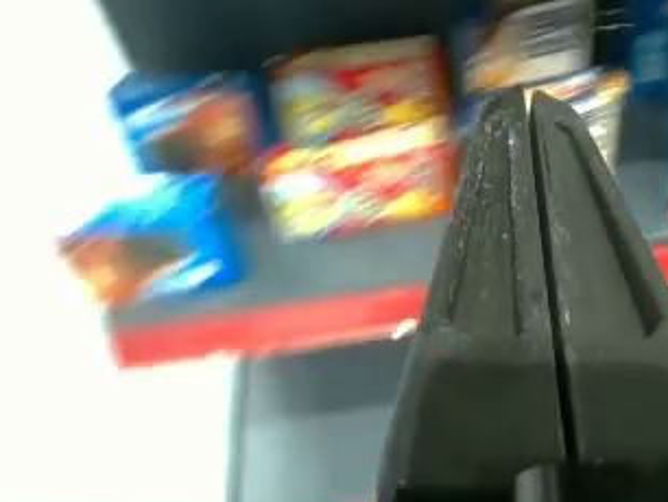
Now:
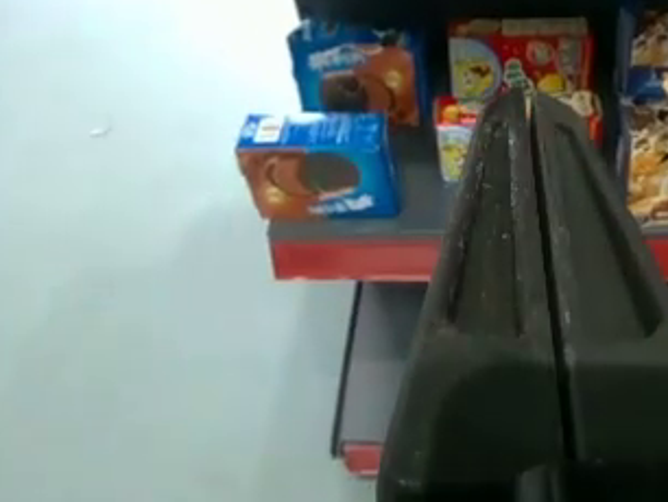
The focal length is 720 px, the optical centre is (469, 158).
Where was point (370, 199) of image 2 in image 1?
[212, 266]
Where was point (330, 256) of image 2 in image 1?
[180, 334]
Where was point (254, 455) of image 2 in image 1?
out of view
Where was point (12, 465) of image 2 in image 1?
out of view
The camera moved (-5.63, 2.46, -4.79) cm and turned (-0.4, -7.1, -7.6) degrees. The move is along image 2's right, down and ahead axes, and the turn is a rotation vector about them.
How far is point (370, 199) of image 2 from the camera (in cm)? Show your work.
Same point in image 1: (212, 266)
Lens distortion: small
Corrected for the turn = (212, 266) rotated by (0.4, 7.1, 7.6) degrees = (298, 229)
Shift in x = 298 - 370 = -72 px
Pixels from centre = 298 - 469 = -171 px
Depth = (focal length * move right - pixels from centre * move ahead) / shift = (720 * (-5.63) - (-171) * (-4.79)) / (-72) = (-4053.6 - 819.09) / (-72) = -4872.69 / (-72) = 67.7 cm
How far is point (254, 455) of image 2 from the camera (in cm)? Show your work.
Same point in image 1: out of view, so can't triangulate
Depth: about 105.0 cm
